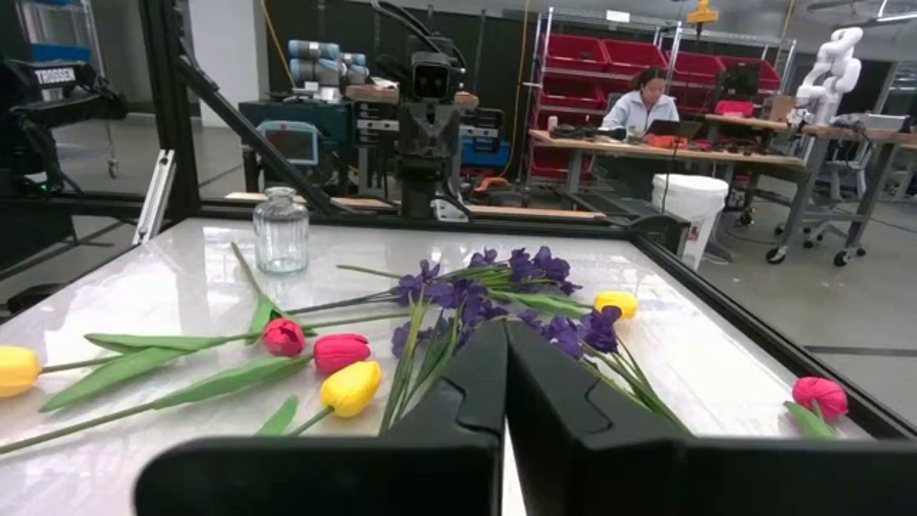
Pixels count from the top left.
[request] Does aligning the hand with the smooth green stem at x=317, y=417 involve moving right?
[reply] No.
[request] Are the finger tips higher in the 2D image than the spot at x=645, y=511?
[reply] Yes.
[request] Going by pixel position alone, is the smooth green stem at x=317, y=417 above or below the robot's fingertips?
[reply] Below.
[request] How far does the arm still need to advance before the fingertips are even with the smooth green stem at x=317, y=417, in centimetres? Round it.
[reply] Approx. 16 centimetres.
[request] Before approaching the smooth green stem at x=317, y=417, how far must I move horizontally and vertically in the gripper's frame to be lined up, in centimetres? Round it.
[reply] Left by 11 centimetres and down by 16 centimetres.
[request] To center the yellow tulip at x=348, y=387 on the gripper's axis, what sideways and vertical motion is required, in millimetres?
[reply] Left by 90 millimetres and down by 142 millimetres.
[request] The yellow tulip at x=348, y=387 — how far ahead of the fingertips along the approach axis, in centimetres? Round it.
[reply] Approx. 18 centimetres.
